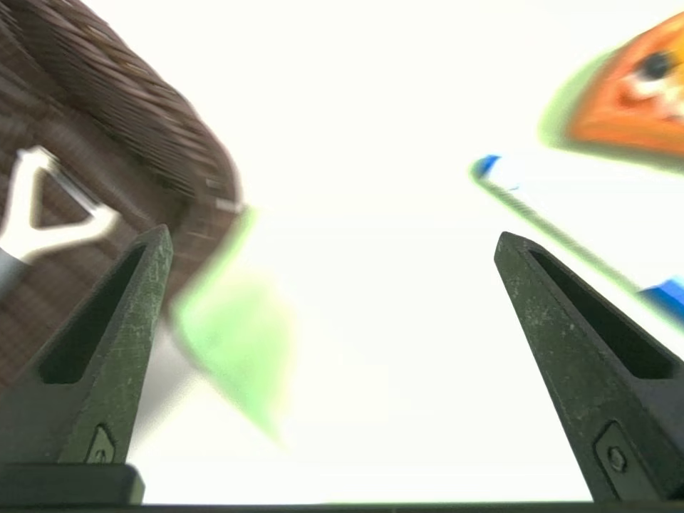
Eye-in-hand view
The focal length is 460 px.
The additional distance from the camera to the spot at pixel (387, 414), beyond the spot at pixel (186, 131), is 3.2 inches.
The straight-line distance between the spot at pixel (387, 414) and the spot at pixel (350, 296) is 2.7 inches.
Looking through the camera, the spot at pixel (605, 182) is about 10.7 inches away.
The scene depth at the spot at pixel (534, 205) is 10.1 inches.
In camera coordinates, the spot at pixel (133, 279) has a depth of 3.7 inches.
The depth of the spot at pixel (350, 296) is 10.5 inches.
The camera sees the spot at pixel (281, 435) at a depth of 10.2 inches.
The direct distance between the spot at pixel (605, 182) and the spot at pixel (186, 131) works out to 9.0 inches.
